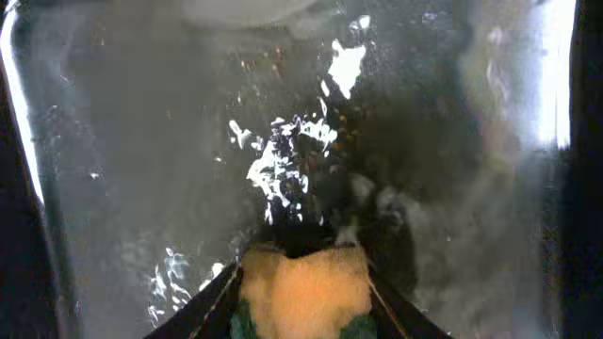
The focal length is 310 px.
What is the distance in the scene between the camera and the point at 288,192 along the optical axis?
0.321 feet

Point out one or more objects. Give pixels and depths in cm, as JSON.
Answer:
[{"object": "yellow-and-green sponge", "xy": [301, 288], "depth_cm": 7.9}, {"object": "glossy black tray", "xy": [141, 141], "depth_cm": 10.2}]

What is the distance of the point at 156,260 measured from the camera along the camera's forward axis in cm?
10.8

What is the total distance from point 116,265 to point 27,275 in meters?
0.029

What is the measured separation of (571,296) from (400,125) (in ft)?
0.229

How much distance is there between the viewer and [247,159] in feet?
0.323

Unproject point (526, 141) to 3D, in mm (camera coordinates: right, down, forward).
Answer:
(66, -8, 87)

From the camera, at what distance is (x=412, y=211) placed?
0.095 metres

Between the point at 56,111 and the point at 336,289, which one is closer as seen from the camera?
the point at 336,289

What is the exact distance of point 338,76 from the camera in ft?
0.300

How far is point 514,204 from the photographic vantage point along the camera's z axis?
9.0cm

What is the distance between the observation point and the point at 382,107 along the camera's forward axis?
91 millimetres

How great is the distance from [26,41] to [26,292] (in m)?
0.085

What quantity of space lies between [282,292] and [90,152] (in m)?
0.081

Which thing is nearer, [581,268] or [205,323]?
[205,323]

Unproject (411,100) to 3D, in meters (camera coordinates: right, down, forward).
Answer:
(0.033, -0.020, 0.090)

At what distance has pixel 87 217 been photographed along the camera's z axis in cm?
10.9
